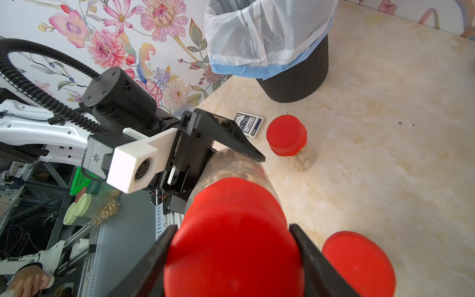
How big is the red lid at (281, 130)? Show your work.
Actual size: about 7.2 cm
Edges: (272, 120), (299, 150)
Size in the image = sqrt((299 - 272)^2 + (150 - 120)^2) = 40 px
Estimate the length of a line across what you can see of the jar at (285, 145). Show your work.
Actual size: about 6.2 cm
Edges: (273, 151), (307, 137)
Size in the image = sqrt((307 - 273)^2 + (151 - 137)^2) = 37 px
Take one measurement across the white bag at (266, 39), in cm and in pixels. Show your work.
Actual size: about 21.5 cm
Edges: (206, 39), (321, 39)
Size in the image = 321 - 206 = 115 px
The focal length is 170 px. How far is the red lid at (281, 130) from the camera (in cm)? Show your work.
Depth = focal length * actual size / size in the image = 170 * 7.2 / 40 = 30.6 cm
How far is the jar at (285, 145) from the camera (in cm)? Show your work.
Depth = focal length * actual size / size in the image = 170 * 6.2 / 37 = 28.5 cm
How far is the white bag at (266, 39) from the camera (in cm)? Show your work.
Depth = focal length * actual size / size in the image = 170 * 21.5 / 115 = 31.8 cm
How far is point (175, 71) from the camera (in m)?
0.673
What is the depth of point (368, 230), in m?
0.284
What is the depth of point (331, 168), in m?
0.353
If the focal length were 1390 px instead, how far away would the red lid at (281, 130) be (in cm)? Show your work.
Depth = focal length * actual size / size in the image = 1390 * 7.2 / 40 = 250.2 cm
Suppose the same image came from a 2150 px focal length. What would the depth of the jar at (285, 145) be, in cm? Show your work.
Depth = focal length * actual size / size in the image = 2150 * 6.2 / 37 = 360.3 cm
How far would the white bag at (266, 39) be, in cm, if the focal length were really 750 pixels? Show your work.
Depth = focal length * actual size / size in the image = 750 * 21.5 / 115 = 140.2 cm
